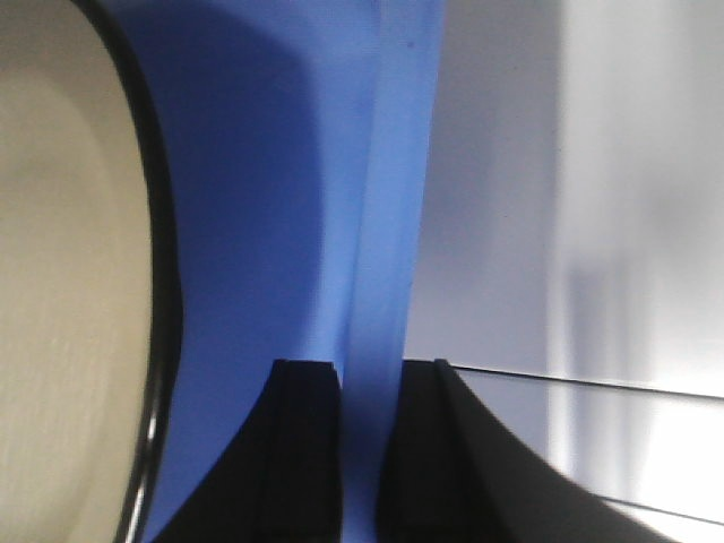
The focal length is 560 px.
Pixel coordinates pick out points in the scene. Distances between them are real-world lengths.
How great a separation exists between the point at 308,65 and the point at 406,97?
145 millimetres

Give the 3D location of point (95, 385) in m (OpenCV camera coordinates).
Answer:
(-0.083, 0.041, 0.178)

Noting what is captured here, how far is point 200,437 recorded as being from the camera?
7.19 inches

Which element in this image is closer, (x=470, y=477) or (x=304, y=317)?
(x=470, y=477)

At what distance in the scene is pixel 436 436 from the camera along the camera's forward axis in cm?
8.2

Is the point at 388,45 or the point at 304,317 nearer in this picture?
the point at 388,45

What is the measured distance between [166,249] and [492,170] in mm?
167

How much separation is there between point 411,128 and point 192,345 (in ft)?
0.450

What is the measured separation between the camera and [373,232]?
0.092 meters

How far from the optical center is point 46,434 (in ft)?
0.626

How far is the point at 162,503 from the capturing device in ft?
0.529

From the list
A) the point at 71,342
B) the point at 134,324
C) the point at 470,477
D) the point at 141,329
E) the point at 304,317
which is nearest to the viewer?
the point at 470,477

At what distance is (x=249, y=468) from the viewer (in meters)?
0.072

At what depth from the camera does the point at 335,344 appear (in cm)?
20.3

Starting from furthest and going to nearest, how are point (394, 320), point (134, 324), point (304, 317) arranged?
point (304, 317) > point (134, 324) > point (394, 320)

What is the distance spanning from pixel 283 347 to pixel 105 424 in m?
0.077

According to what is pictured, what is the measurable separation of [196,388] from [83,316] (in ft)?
0.142

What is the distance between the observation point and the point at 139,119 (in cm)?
10.3

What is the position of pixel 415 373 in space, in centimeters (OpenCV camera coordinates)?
(0.9, 2.1, 9.7)

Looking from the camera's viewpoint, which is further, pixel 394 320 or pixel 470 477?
pixel 394 320

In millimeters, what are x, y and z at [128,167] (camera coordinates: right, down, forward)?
(-66, -24, 161)

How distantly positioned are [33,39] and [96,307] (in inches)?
3.97

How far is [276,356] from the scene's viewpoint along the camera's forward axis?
8.74 inches
